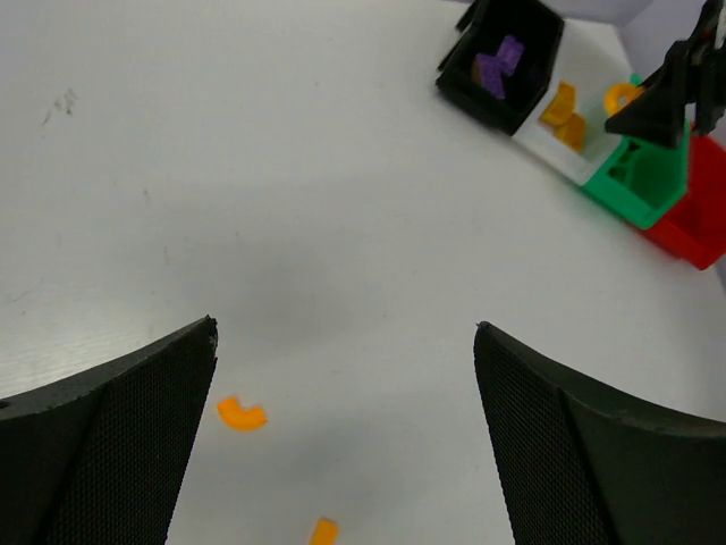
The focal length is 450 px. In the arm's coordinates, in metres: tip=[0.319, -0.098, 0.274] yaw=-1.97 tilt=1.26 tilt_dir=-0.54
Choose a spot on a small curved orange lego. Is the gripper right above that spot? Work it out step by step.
Small curved orange lego: at (241, 419)
Where the gripper would land: (236, 391)
Gap right in the image: about 0.005 m
Gap up in the image: about -0.023 m
Image right, in the arm's axes = (cos(yaw), sin(yaw)) = (cos(-1.97), sin(-1.97)) = (-0.389, -0.921)
Image up, in the arm's axes = (-sin(yaw), cos(yaw)) = (0.921, -0.389)
Move = gap right * image right + gap up * image up = 0.005 * (-0.389, -0.921) + (-0.023) * (0.921, -0.389) = (-0.023, 0.004) m
Goal = tip + move = (0.319, -0.098) + (-0.023, 0.004) = (0.296, -0.094) m
Length of the move = sqrt((-0.023)^2 + 0.004^2) = 0.023 m
Lined up (within 0.02 m)? 0.023 >= 0.02, so no
